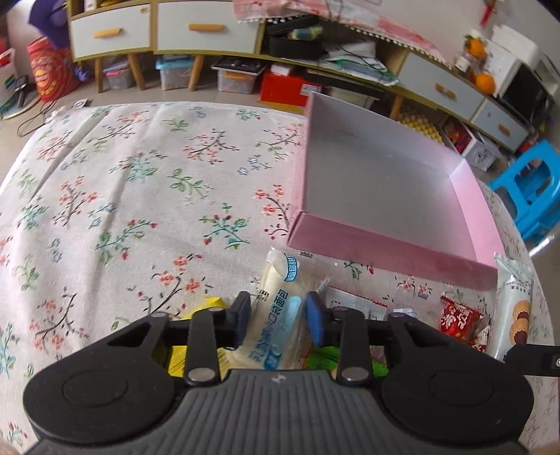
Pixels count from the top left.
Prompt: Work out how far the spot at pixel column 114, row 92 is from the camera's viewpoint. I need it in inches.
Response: Approx. 32.4 in

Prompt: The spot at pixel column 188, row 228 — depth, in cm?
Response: Approx. 19.7 cm

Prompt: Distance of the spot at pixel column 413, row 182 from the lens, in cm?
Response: Approx. 29.9 cm

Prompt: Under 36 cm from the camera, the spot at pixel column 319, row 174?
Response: Yes

